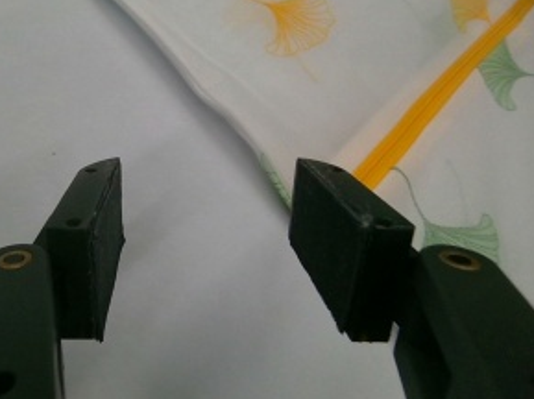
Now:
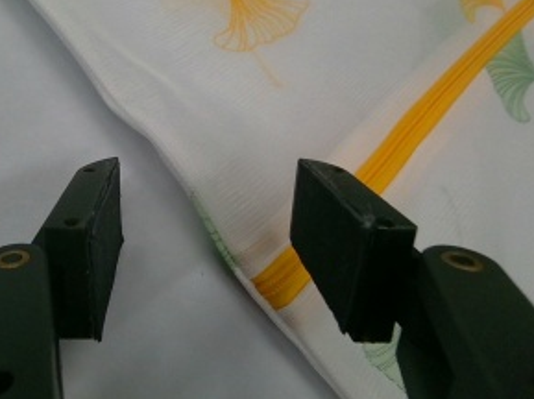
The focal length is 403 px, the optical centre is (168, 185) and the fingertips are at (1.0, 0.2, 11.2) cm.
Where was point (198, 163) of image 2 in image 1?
[267, 138]
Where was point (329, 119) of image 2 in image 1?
[356, 107]
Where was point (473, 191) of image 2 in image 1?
[473, 163]
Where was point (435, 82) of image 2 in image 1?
[436, 79]
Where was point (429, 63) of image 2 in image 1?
[430, 65]
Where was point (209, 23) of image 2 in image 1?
[261, 35]
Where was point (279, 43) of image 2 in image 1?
[315, 50]
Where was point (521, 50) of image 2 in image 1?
[507, 54]
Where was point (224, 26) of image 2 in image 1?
[272, 38]
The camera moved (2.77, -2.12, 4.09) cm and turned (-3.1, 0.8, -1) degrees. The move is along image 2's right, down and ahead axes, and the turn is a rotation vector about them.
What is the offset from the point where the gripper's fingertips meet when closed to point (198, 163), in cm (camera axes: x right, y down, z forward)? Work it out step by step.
Match in image 1: (267, 138)
Lens distortion: small
Corrected for the turn = (267, 138) rotated by (3.1, -0.8, 1) degrees = (263, 118)
Shift in x = 263 - 198 = 65 px
Pixels from centre = 263 - 168 = 95 px
Depth = (focal length × move right - pixels from centre × move ahead) / shift = (403 × 2.77 - 95 × 4.09) / 65 = (1116.31 - 388.55) / 65 = 727.76 / 65 = 11.2 cm
Right of the camera = (x - centre x) × depth / focal length = (198 - 168) × 11.2 / 403 = 0.8 cm
Down from the camera = (y - centre y) × depth / focal length = (163 - 185) × 11.2 / 403 = -0.6 cm
Offset = (right, down, depth) - fingertips = (0.8, -0.6, 11.2) - (1.0, 0.2, 11.2) = (-0.2, -0.8, 0.0) cm
Would closing now pinch that exact spot? yes
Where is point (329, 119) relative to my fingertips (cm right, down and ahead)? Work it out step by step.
Match in image 1: (356, 107)
Lens distortion: small
Corrected for the turn = (356, 107) rotated by (3.1, -0.8, 1) degrees = (353, 88)
Shift in y = 88 - 119 = -31 px
Pixels from centre = 88 - 185 = -97 px
Depth = (focal length × move down - pixels from centre × move ahead) / shift = (403 × (-2.12) - (-97) × 4.09) / (-31) = (-854.36 - (-396.73)) / (-31) = -457.63 / (-31) = 14.8 cm
Right of the camera = (x - centre x) × depth / focal length = (329 - 168) × 14.8 / 403 = 5.9 cm
Down from the camera = (y - centre y) × depth / focal length = (119 - 185) × 14.8 / 403 = -2.4 cm
Offset = (right, down, depth) - fingertips = (5.9, -2.4, 14.8) - (1.0, 0.2, 11.2) = (4.9, -2.6, 3.6) cm
Would closing now pinch that exact spot? no
